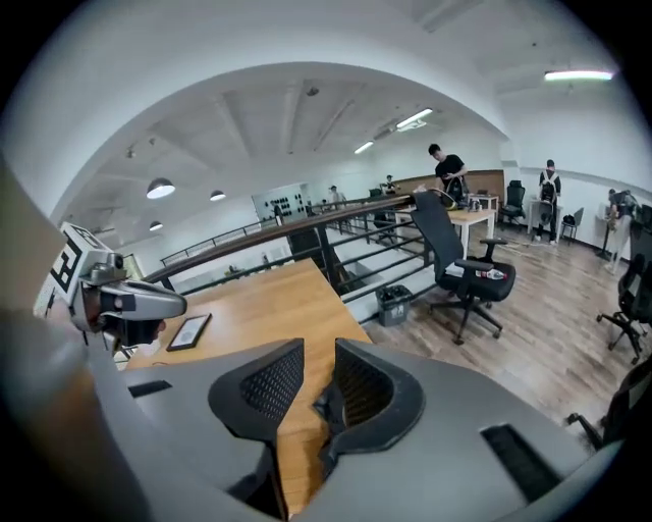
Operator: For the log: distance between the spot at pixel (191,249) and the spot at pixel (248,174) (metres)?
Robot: roughly 3.67 meters
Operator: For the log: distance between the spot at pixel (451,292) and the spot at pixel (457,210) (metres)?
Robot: roughly 0.99 meters
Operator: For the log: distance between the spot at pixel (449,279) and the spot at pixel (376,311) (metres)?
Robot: roughly 0.69 meters
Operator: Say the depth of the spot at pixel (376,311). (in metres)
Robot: roughly 1.36 meters
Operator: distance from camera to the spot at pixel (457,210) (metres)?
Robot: roughly 1.47 meters
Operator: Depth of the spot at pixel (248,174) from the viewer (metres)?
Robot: roughly 4.87 meters
